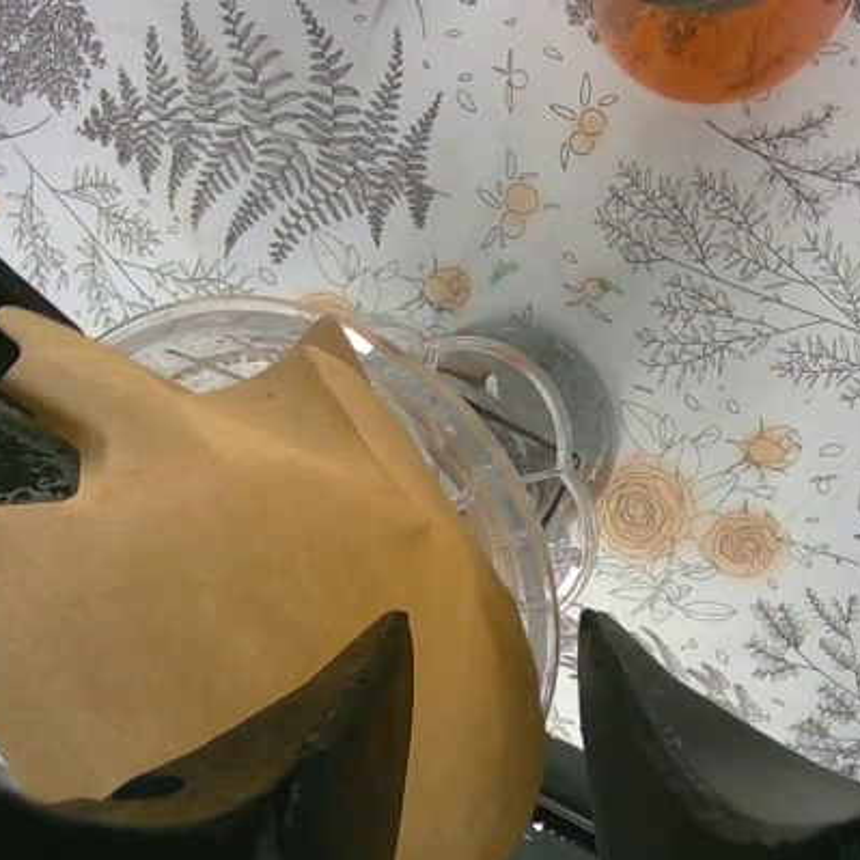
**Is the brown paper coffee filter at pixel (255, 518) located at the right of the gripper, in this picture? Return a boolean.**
false

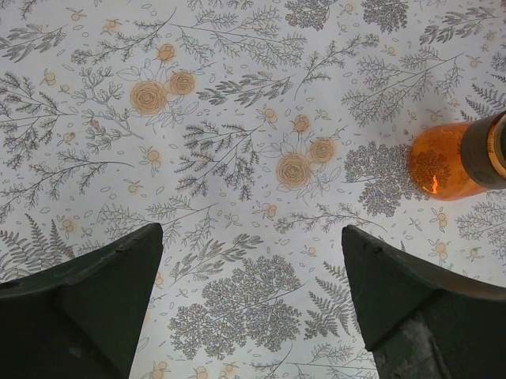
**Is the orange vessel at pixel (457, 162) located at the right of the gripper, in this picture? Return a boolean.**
true

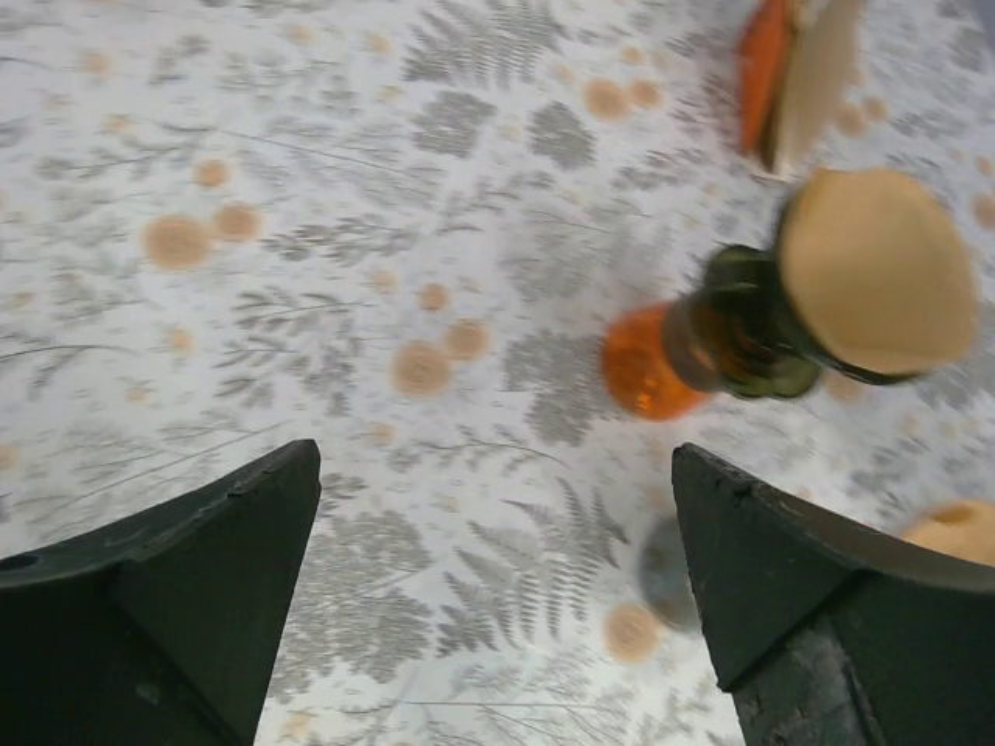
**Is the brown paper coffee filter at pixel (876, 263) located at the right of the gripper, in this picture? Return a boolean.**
true

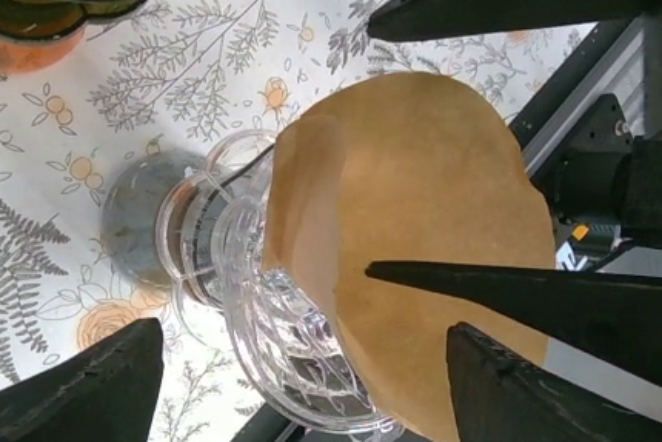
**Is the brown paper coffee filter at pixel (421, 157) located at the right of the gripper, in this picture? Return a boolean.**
true

